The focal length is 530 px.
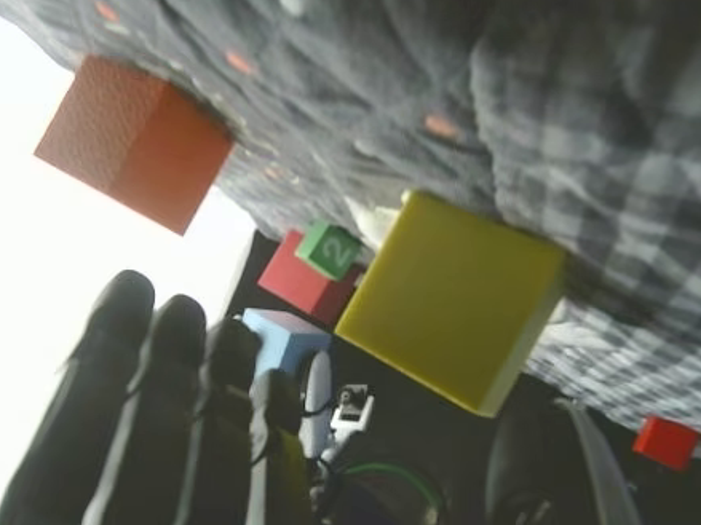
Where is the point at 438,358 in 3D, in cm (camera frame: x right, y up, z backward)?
(2.5, -2.8, -15.5)

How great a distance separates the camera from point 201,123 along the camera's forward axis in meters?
0.227

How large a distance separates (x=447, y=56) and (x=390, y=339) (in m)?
0.087

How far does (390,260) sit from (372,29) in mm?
77

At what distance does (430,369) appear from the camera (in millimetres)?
155

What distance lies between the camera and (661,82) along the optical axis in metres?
0.080

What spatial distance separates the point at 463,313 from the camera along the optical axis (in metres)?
0.156

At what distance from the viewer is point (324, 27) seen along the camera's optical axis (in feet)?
0.349

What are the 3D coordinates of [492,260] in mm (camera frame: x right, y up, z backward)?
(41, 0, -157)

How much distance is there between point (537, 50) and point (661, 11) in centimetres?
1.6

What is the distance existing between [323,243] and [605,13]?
22.7 centimetres

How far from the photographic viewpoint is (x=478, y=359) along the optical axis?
152 mm

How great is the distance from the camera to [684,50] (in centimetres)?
7.8

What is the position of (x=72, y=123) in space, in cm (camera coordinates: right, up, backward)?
(-11.2, 5.6, -21.2)

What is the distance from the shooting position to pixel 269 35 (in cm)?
12.1

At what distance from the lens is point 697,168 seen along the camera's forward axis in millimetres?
87
